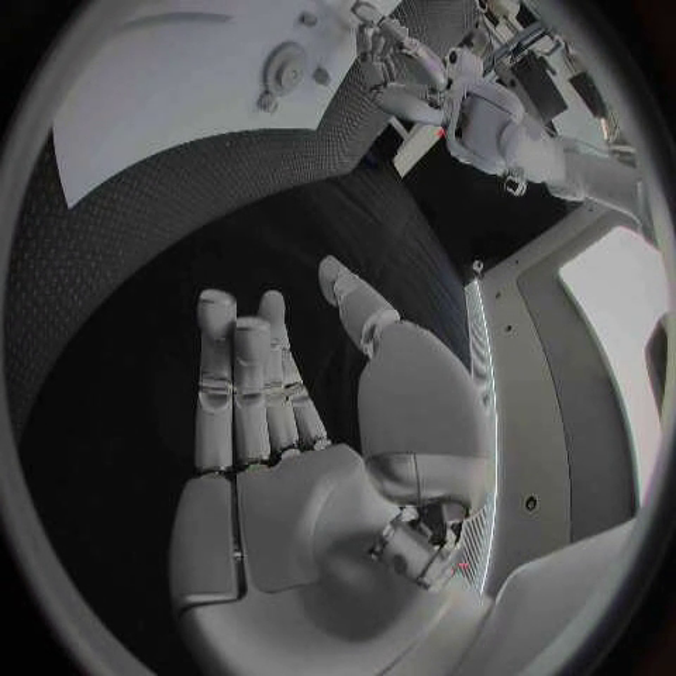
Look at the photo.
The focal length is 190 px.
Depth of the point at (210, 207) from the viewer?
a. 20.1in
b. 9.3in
b. 9.3in
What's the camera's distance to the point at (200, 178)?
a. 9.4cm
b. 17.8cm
b. 17.8cm
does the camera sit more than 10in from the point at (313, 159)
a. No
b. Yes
b. Yes
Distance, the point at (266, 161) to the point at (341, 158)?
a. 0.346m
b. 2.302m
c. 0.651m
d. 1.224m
a. 0.346m
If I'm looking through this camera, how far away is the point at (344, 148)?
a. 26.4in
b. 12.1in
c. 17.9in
c. 17.9in
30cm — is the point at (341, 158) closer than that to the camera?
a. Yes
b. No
b. No
